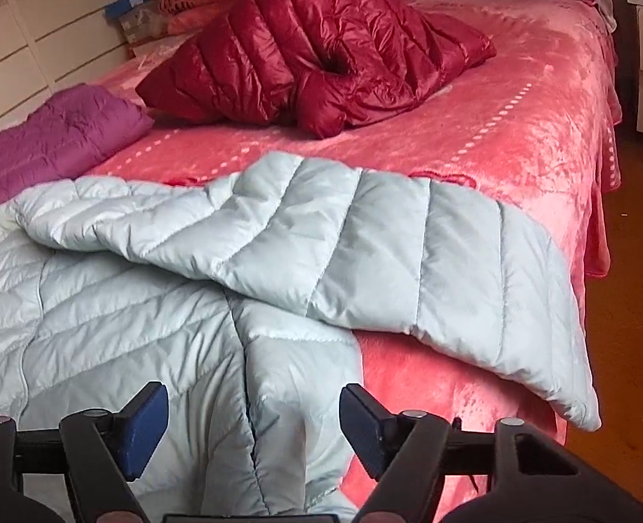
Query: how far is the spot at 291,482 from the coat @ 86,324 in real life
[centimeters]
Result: 18.3
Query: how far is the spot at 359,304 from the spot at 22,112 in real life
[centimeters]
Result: 267.6
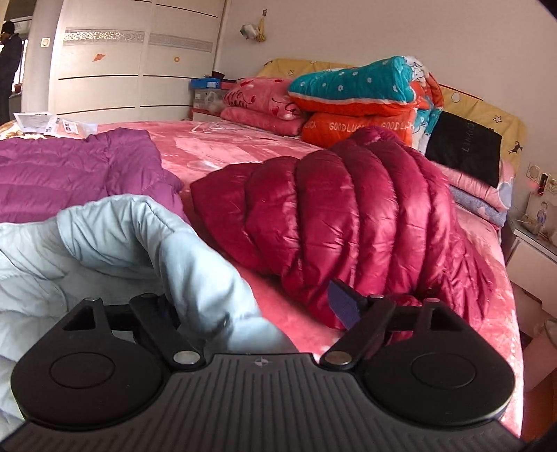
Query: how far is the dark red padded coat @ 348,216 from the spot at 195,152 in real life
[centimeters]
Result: 62.9
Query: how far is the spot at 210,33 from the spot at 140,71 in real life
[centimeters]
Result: 85.8
